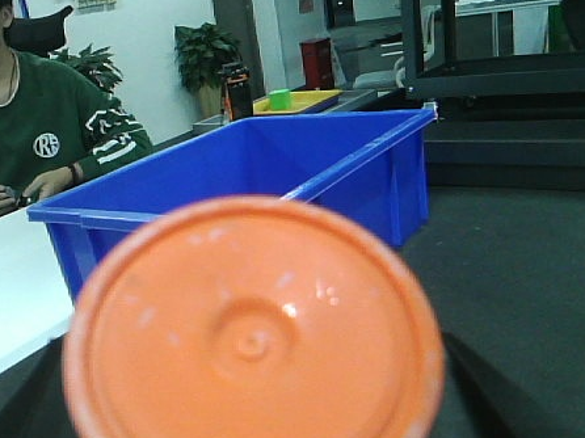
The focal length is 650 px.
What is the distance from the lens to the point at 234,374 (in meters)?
0.088

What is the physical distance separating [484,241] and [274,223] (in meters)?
0.822

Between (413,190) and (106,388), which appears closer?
(106,388)

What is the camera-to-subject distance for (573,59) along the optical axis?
161.0 centimetres

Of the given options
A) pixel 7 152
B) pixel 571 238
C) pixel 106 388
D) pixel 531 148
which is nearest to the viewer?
pixel 106 388

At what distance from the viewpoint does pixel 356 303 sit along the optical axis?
0.316 feet

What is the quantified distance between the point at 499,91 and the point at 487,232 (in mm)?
822

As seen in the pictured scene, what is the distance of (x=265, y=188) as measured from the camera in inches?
42.72

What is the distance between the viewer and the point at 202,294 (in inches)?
3.75

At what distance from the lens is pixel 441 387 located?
9.0cm

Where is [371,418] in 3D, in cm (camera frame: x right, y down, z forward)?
(1.0, 2.6, 8.4)

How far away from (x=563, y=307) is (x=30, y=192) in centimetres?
130.0

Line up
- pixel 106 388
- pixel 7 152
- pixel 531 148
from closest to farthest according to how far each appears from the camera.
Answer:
pixel 106 388, pixel 531 148, pixel 7 152

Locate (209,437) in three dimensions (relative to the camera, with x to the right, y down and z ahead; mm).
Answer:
(-11, 28, 82)

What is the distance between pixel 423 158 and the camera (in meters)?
0.930

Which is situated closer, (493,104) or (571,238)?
(571,238)

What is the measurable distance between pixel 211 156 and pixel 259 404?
940 millimetres

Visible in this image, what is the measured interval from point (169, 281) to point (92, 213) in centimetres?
64.7

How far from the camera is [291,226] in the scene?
0.341 feet

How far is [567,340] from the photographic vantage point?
642mm

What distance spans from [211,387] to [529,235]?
858 mm

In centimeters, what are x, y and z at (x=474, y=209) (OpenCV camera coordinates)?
(27.4, -1.5, 100.2)
